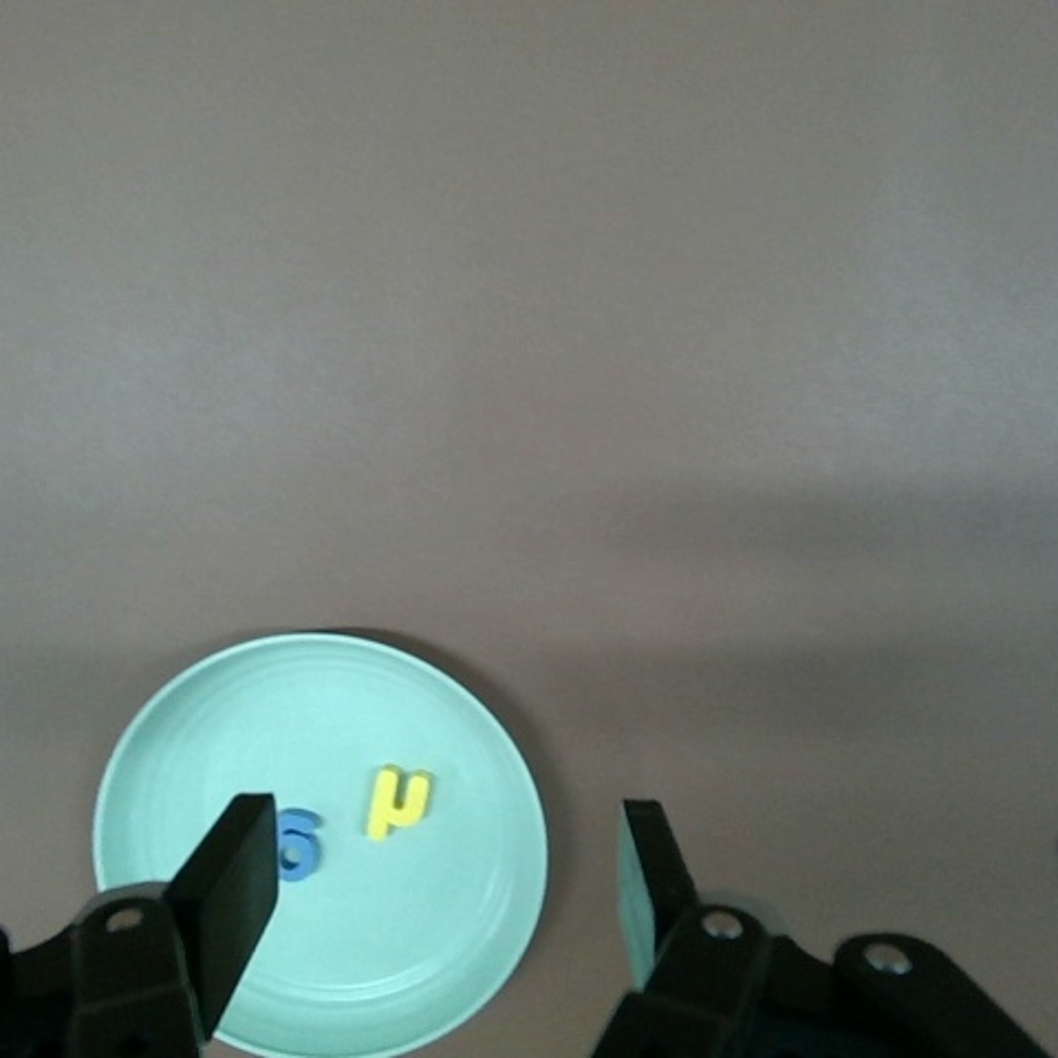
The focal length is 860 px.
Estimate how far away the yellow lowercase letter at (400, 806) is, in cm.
39.2
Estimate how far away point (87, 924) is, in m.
0.111
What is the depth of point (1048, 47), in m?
0.361
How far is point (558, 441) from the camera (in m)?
0.379
